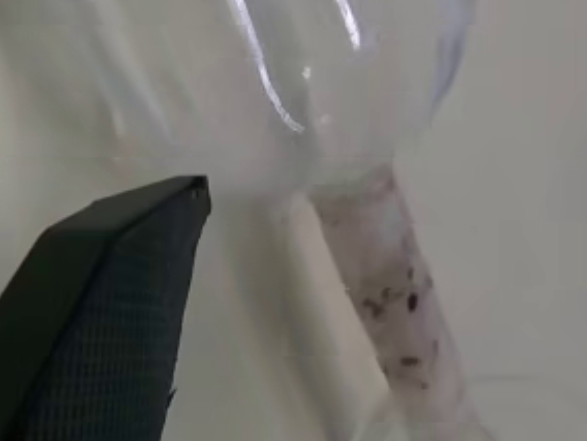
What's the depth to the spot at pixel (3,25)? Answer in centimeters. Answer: about 12.4 centimeters
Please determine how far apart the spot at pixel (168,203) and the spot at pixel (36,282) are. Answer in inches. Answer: about 0.9 inches
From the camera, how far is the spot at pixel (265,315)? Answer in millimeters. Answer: about 168 millimeters
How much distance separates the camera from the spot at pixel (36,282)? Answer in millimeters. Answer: about 74 millimeters
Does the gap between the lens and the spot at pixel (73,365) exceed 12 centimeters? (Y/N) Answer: N
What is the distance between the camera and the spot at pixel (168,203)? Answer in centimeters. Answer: about 9.3 centimeters
